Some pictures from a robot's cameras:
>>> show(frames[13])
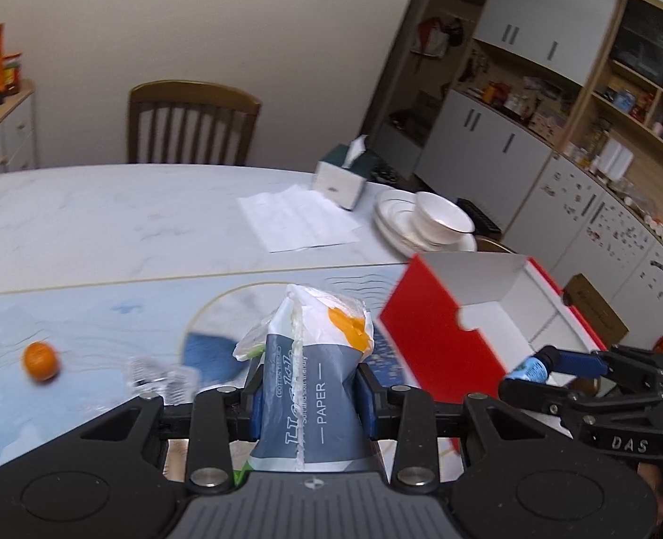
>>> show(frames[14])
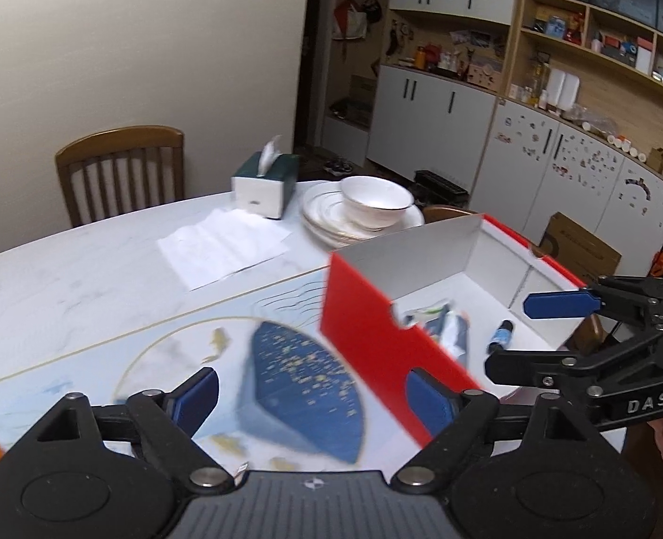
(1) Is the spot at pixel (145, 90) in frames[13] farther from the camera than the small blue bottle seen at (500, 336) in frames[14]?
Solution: yes
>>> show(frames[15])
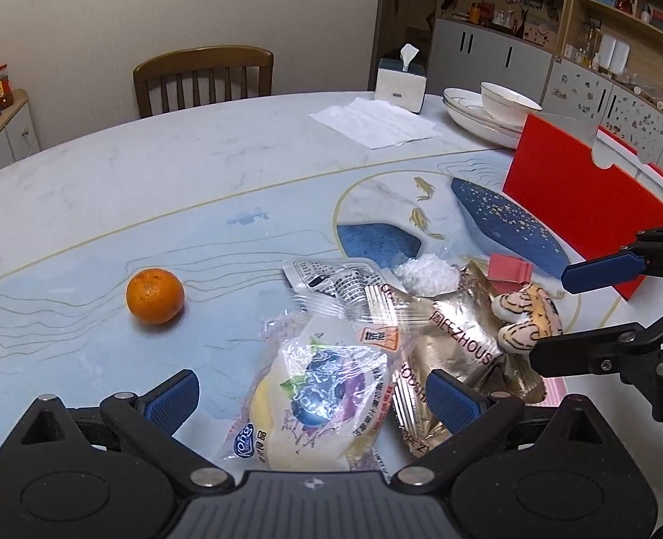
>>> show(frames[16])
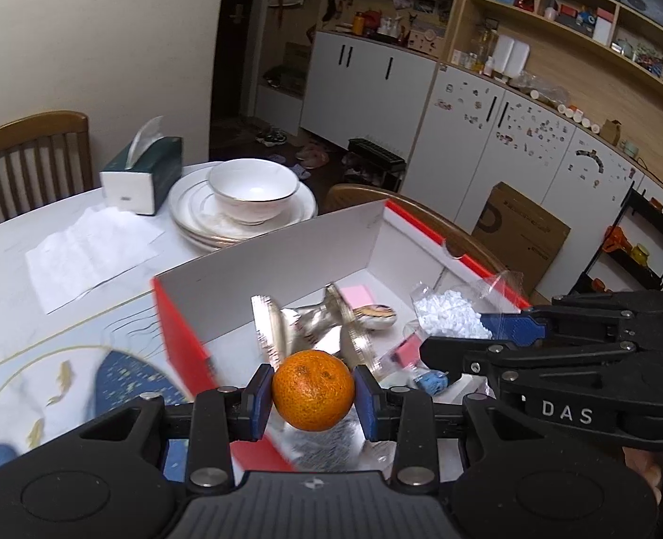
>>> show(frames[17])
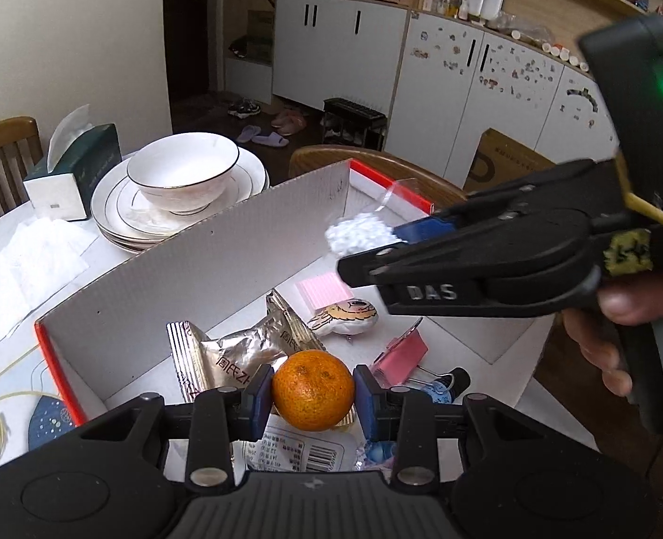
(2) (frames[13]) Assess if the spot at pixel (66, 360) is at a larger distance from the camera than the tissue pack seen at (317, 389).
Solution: yes
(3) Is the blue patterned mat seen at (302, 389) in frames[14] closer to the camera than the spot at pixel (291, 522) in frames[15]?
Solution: no
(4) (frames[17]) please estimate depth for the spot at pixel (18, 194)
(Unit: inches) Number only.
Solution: 29.8
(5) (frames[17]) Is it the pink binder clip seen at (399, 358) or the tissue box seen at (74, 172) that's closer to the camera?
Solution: pink binder clip
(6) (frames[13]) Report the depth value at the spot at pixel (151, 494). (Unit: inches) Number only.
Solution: 1.9
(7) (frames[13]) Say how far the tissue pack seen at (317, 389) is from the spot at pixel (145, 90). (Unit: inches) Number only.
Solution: 46.5
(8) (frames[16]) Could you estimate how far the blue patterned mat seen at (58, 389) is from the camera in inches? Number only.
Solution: 9.8
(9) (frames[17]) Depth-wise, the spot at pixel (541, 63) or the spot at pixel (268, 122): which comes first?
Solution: spot at pixel (541, 63)
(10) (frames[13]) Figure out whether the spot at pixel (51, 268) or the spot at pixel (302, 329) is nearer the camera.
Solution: spot at pixel (302, 329)
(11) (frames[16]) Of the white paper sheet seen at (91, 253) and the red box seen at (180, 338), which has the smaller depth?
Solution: red box
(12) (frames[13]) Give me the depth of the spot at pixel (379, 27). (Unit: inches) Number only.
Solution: 44.8
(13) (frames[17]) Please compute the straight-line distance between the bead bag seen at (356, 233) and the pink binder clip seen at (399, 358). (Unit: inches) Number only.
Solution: 4.2
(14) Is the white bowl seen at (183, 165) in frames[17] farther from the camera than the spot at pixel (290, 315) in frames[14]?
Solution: no
